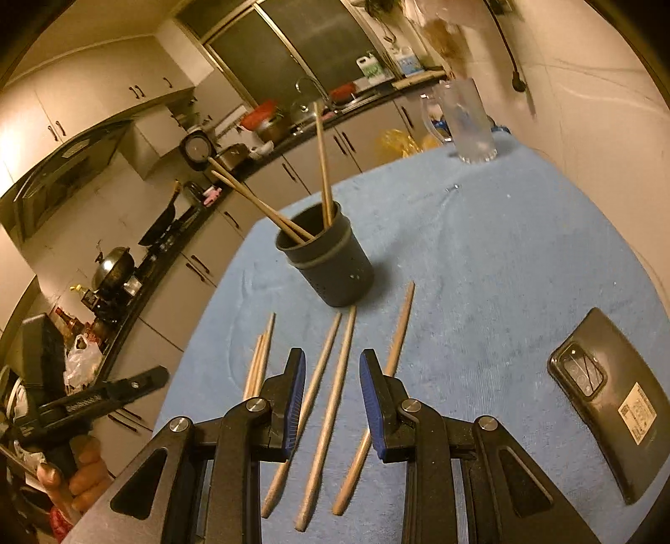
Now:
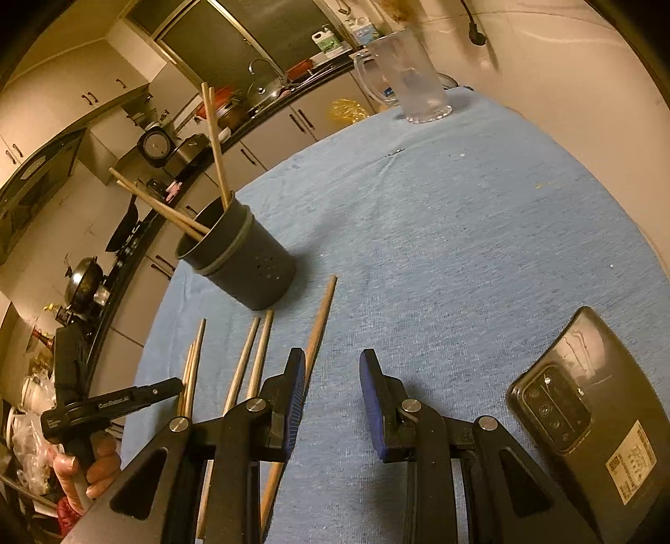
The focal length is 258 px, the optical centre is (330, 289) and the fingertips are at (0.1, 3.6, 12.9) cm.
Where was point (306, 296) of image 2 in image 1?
[389, 296]
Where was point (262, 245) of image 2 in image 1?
[355, 250]
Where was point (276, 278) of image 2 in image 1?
[362, 279]
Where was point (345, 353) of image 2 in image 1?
[428, 340]
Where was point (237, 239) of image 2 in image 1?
[341, 241]
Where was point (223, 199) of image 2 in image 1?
[325, 207]
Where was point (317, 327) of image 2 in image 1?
[402, 320]
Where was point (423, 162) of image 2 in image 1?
[477, 199]
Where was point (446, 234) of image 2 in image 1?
[499, 256]
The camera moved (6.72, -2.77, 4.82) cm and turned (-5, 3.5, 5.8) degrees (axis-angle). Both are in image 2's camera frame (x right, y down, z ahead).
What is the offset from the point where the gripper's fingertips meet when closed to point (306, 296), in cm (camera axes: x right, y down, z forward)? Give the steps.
Same point in image 1: (389, 296)
Lens distortion: small
Without the rotation = (389, 296) rotated by (5, -3.5, -5.8) degrees = (372, 268)
Parallax in x = 372 - 306 = 66 px
Pixels from centre = 372 - 330 = 42 px
Depth = (focal length * move right - pixels from centre * move ahead) / parallax = (258 * 6.72 - 42 * 4.82) / 66 = (1733.76 - 202.44) / 66 = 1531.32 / 66 = 23.2 cm
Right of the camera = (x - centre x) * depth / focal length = (306 - 330) * 23.2 / 258 = -2.2 cm
Down from the camera = (y - centre y) * depth / focal length = (296 - 289) * 23.2 / 258 = 0.6 cm
From the fingertips = (right, down, depth) - fingertips = (-2.2, 0.6, 23.2) - (0.1, 3.6, 12.9) = (-2.3, -3.0, 10.3) cm
If I closed now, would that point be between the fingertips? no
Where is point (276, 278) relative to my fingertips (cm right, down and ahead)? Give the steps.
Same point in image 1: (362, 279)
Lens distortion: small
Without the rotation = (362, 279) rotated by (5, -3.5, -5.8) degrees = (344, 254)
Parallax in x = 344 - 276 = 68 px
Pixels from centre = 344 - 330 = 14 px
Depth = (focal length * move right - pixels from centre * move ahead) / parallax = (258 * 6.72 - 14 * 4.82) / 68 = (1733.76 - 67.48) / 68 = 1666.28 / 68 = 24.5 cm
Right of the camera = (x - centre x) * depth / focal length = (276 - 330) * 24.5 / 258 = -5.1 cm
Down from the camera = (y - centre y) * depth / focal length = (278 - 289) * 24.5 / 258 = -1.0 cm
From the fingertips = (right, down, depth) - fingertips = (-5.1, -1.0, 24.5) - (0.1, 3.6, 12.9) = (-5.2, -4.6, 11.6) cm
If I closed now, would that point be between the fingertips? no
